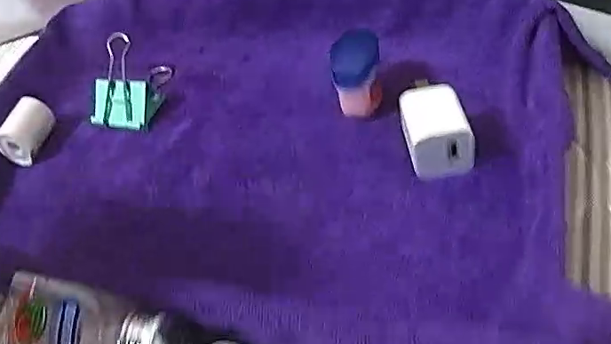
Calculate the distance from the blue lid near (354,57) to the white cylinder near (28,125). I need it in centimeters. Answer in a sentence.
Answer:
The white cylinder near (28,125) lies at a distance from the blue lid near (354,57) of about 19.5 centimeters.
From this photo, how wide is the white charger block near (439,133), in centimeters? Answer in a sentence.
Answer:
For the white charger block near (439,133), the width is 2.7 centimeters.
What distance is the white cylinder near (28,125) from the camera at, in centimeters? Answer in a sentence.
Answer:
Looking through the camera, the white cylinder near (28,125) is about 28.1 centimeters away.
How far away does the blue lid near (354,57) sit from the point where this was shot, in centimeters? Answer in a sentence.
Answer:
Seen from the camera, the blue lid near (354,57) lies at a depth of 24.1 centimeters.
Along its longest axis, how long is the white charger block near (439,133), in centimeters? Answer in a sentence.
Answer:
Physically, the white charger block near (439,133) is about 4.1 centimeters in length.
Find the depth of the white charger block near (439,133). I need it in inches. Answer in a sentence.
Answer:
The depth of the white charger block near (439,133) is 8.6 inches.
